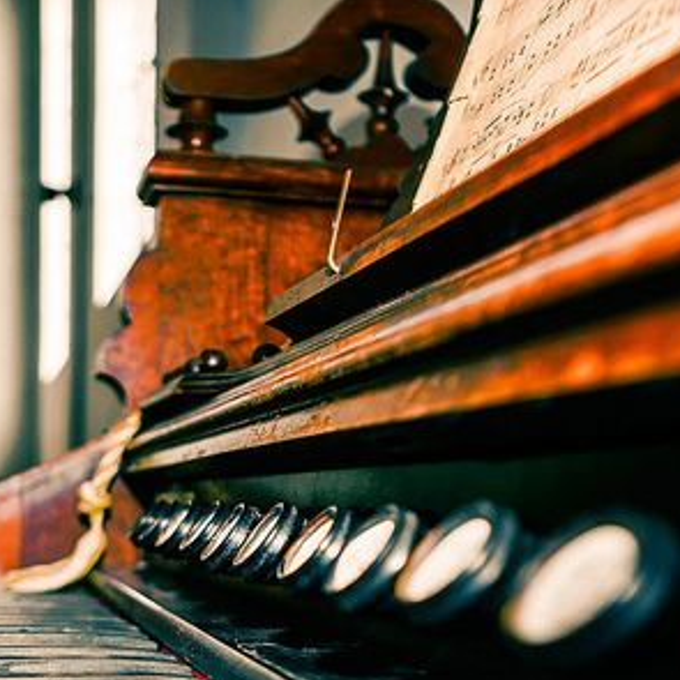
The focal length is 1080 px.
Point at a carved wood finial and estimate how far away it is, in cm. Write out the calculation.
Pixel: (328, 74)
Edge pixels: (167, 130), (462, 42)
Span in pixels = √((462 − 167)² + (130 − 42)²) = 308 px
Actual span ≈ 20.0 cm
Distance = focal length × actual span ÷ span in pixels = 1080 × 20.0 ÷ 308 = 70.1 cm
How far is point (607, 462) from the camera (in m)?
0.277
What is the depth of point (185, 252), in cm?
64.7
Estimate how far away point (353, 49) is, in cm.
70.7
